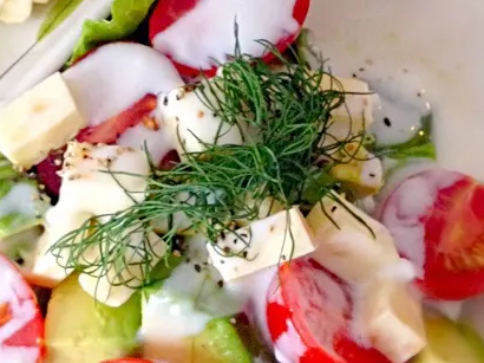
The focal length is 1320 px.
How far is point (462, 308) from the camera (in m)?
0.233
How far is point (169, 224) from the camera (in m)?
0.222
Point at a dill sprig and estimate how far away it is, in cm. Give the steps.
Pixel: (226, 169)
Opposite edges: (89, 276), (337, 84)
Apparent size = √((337 − 89)² + (276 − 84)²) = 314 px
True size ≈ 5.2 cm
Distance = focal length × true size / apparent size = 1320 × 5.2 / 314 = 21.9 cm
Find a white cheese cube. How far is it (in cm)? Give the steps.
Pixel: (261, 245)
Opposite edges: (211, 264), (307, 227)
Apparent size = √((307 − 211)² + (264 − 227)²) = 103 px
True size ≈ 1.7 cm
Distance = focal length × true size / apparent size = 1320 × 1.7 / 103 = 21.8 cm
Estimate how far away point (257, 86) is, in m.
0.223
